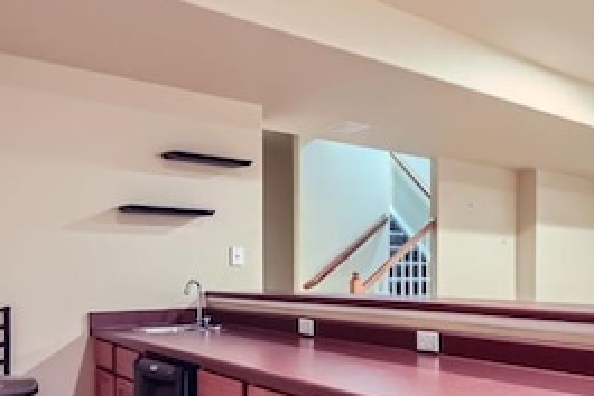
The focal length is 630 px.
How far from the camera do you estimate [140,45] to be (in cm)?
347

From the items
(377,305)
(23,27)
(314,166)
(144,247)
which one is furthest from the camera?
(314,166)

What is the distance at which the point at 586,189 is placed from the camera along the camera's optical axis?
6.86m

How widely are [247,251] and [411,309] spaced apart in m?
2.13

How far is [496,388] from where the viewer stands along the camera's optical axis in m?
1.62

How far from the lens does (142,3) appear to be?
2.96m

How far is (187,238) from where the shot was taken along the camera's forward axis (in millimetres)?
4237

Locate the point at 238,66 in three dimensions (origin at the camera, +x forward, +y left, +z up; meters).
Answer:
(3.67, 0.26, 0.68)

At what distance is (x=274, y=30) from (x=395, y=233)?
538 centimetres

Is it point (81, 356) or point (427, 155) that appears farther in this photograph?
point (427, 155)

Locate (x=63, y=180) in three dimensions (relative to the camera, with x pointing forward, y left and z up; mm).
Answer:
(3894, 1197, 66)

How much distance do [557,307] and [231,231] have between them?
276 centimetres

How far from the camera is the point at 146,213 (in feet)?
13.3

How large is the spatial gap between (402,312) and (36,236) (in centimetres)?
219

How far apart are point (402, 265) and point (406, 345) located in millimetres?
4579

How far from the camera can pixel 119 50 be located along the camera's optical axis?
3567mm

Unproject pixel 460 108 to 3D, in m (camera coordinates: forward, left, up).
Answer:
(4.18, -1.10, 0.60)

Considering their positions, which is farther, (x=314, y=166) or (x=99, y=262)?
(x=314, y=166)

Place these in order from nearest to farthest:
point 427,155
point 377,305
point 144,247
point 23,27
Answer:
point 377,305 < point 23,27 < point 144,247 < point 427,155

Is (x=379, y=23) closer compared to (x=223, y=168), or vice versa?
(x=379, y=23)

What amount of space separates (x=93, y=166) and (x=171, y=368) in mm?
1679

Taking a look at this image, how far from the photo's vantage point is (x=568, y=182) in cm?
668

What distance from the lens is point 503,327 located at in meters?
1.98
